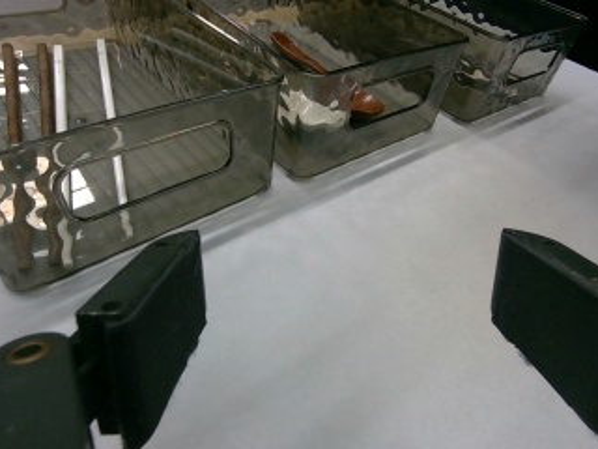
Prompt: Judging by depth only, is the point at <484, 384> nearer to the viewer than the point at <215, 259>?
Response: yes

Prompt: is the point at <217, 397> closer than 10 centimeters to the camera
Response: no

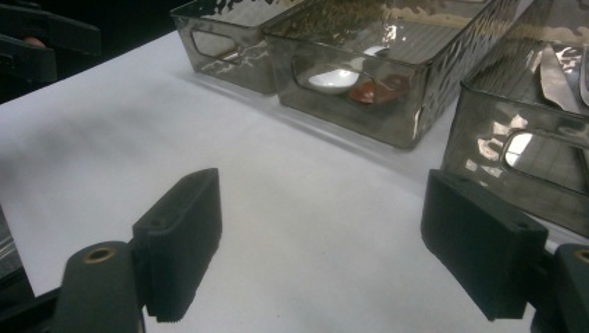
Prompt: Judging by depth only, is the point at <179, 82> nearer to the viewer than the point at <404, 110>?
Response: no

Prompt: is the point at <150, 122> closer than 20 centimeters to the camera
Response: no

